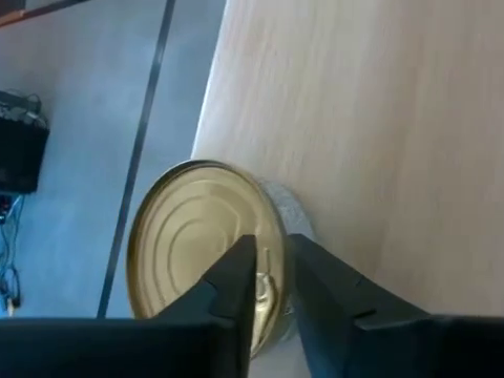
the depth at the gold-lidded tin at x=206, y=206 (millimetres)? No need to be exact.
134 mm
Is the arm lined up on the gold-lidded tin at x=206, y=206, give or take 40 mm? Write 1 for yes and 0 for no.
1
